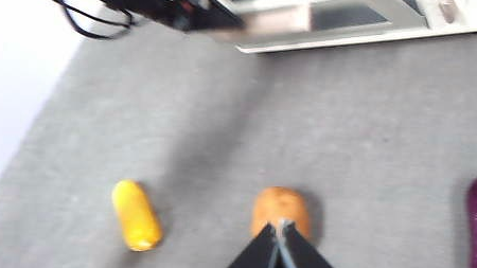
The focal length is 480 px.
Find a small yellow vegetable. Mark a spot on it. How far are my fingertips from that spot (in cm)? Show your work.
Where the fingertips would meet: pixel (282, 234), depth ≈ 13.4 cm
Small yellow vegetable: pixel (141, 228), depth ≈ 63.2 cm
Forward = object depth − fingertip depth = 63.2 − 13.4 = 49.8 cm
Right of the fingertips ≈ -18.7 cm
Down from the fingertips ≈ 8.8 cm
Straight-line distance = √(forward² + right² + down²) = √(49.8² + (-18.7)² + 8.8²) = 53.9 cm
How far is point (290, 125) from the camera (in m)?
0.65
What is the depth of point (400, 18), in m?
0.58
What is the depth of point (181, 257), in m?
0.62
